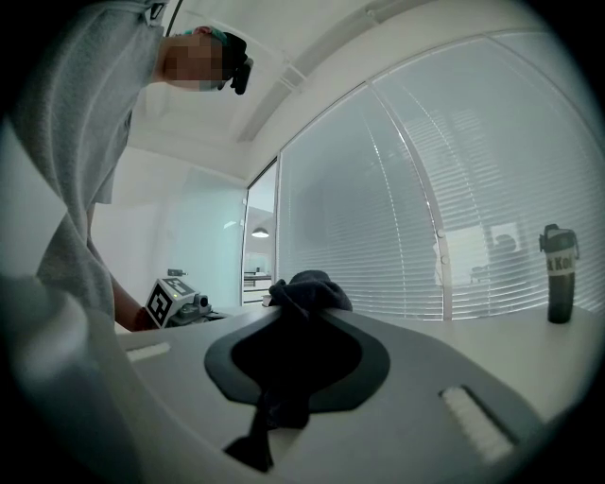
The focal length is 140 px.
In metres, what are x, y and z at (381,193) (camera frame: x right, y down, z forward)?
(0.386, -0.224, 0.640)

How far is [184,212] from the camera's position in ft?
5.041

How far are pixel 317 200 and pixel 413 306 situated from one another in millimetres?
819

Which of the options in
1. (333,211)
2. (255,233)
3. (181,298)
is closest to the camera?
(181,298)

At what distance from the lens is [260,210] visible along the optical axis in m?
2.620

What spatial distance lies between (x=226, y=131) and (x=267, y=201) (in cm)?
143.0

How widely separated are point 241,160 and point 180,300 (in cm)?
264.4

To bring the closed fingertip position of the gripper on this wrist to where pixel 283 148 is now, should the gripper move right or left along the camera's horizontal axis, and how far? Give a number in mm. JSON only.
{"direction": "left", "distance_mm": 225}

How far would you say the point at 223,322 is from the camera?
6.6 centimetres

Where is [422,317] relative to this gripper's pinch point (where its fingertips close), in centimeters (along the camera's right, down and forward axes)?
(47.3, 25.7, 31.7)

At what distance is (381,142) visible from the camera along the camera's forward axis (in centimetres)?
65.3

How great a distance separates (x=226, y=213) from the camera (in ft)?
6.301

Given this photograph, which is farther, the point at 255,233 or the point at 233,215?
the point at 255,233

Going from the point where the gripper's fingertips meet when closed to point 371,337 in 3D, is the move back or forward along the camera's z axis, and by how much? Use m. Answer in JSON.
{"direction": "back", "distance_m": 0.049}

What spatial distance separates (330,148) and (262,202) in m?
1.710

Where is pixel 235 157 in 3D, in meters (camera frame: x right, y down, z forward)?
(-1.163, -1.398, 2.139)

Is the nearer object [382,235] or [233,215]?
[382,235]

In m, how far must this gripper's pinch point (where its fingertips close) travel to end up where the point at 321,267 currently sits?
0.769

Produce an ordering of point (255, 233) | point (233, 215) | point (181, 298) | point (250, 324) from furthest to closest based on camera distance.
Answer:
point (255, 233), point (233, 215), point (181, 298), point (250, 324)

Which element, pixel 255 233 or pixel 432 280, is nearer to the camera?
pixel 432 280

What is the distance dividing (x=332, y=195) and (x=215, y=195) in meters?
1.794

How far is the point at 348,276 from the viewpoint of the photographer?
2.334ft

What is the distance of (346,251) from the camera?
2.450ft

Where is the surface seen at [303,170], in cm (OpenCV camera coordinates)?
(0.4, -57.4, 114.2)

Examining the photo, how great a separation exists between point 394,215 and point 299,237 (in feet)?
2.161

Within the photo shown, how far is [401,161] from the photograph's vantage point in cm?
56.9

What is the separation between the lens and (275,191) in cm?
145.4
